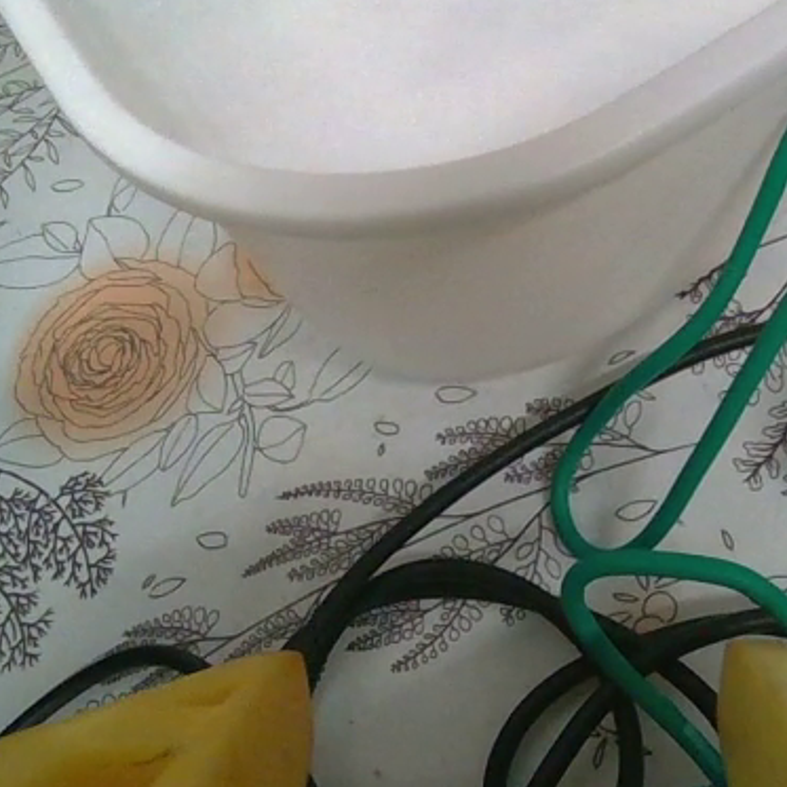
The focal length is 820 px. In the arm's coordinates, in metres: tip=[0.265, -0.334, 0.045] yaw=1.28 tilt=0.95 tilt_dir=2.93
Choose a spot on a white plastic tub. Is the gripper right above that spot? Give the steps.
White plastic tub: pixel (475, 110)
Where the gripper would land: (534, 716)
Error right in the image ≈ -0.009 m
Error up in the image ≈ 0.117 m
Image right, in the arm's axes = (cos(yaw), sin(yaw)) = (cos(1.28), sin(1.28)) = (0.287, 0.958)
Image up, in the arm's axes = (-sin(yaw), cos(yaw)) = (-0.958, 0.287)
Move = error right × image right + error up × image up = -0.009 × (0.287, 0.958) + 0.117 × (-0.958, 0.287) = (-0.115, 0.025) m
New position = tip + move = (0.265, -0.334) + (-0.115, 0.025) = (0.150, -0.309) m
Distance to move = √((-0.115)² + 0.025²) = 0.118 m
Lined up (within 0.02 m)? 0.118 ≥ 0.02, so no
